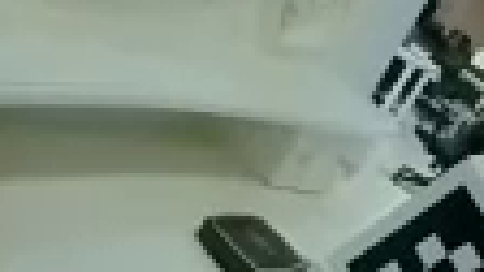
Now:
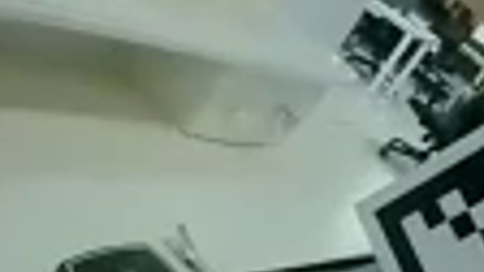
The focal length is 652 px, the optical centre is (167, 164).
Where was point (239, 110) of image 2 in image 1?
[309, 163]
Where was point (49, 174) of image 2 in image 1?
[182, 229]
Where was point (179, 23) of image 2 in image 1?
[269, 98]
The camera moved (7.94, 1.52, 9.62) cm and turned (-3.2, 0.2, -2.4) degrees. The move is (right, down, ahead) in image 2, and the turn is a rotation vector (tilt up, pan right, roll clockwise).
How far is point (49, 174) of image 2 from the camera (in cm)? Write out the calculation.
Same point in image 1: (182, 229)
Lens distortion: small
Corrected for the turn = (182, 229) rotated by (3.2, -0.2, 2.4) degrees = (178, 193)
Parallax in x = 178 - 49 = 129 px
Pixels from centre = 178 - 167 = 11 px
Depth = (focal length * move right - pixels from centre * move ahead) / parallax = (652 * 7.94 - 11 * 9.62) / 129 = (5176.88 - 105.82) / 129 = 5071.06 / 129 = 39.3 cm
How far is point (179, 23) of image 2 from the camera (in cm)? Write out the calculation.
Same point in image 1: (269, 98)
Lens distortion: small
Corrected for the turn = (269, 98) rotated by (3.2, -0.2, 2.4) degrees = (271, 65)
Parallax in x = 271 - 179 = 92 px
Pixels from centre = 271 - 167 = 104 px
Depth = (focal length * move right - pixels from centre * move ahead) / parallax = (652 * 7.94 - 104 * 9.62) / 92 = (5176.88 - 1000.48) / 92 = 4176.4 / 92 = 45.4 cm
